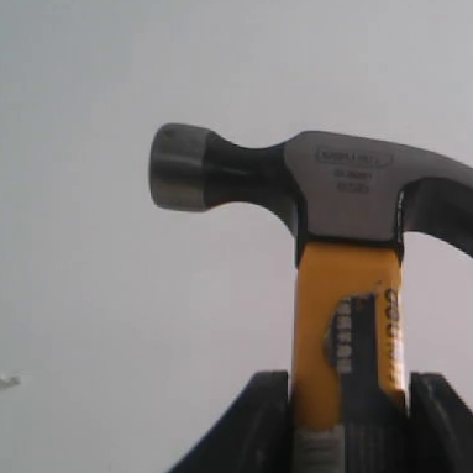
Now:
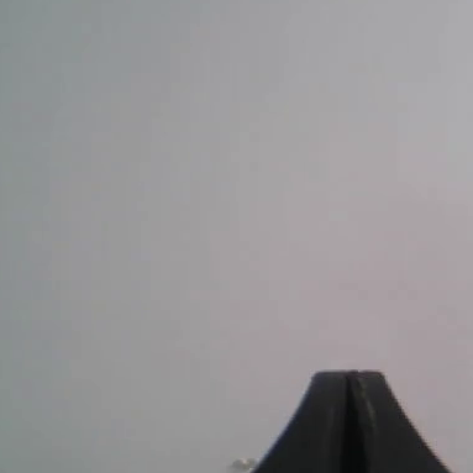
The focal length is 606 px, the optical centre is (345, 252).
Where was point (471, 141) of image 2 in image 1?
[373, 46]
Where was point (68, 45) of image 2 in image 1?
out of view
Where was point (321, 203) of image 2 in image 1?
[177, 69]
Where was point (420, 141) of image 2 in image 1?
[316, 27]
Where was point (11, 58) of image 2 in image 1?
out of view
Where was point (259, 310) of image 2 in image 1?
[67, 189]
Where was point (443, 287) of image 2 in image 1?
hidden
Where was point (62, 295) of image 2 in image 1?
out of view
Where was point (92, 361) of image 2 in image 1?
out of view
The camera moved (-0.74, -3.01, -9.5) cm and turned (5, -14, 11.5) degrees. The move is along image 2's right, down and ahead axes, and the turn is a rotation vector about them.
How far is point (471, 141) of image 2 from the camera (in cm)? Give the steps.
Match in image 1: (373, 46)
Lens distortion: small
Corrected for the turn = (373, 46) rotated by (-5, 14, -11.5) degrees = (485, 81)
Shift in y = 81 - 141 = -60 px
Pixels from centre = 81 - 252 = -171 px
Depth = (focal length * move down - pixels from centre * move ahead) / shift = (606 * (-3.01) - (-171) * (-9.5)) / (-60) = (-1824.06 - 1624.5) / (-60) = -3448.56 / (-60) = 57.5 cm
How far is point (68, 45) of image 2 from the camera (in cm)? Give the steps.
Match in image 1: out of view, so can't triangulate
Depth ≈ 46.3 cm
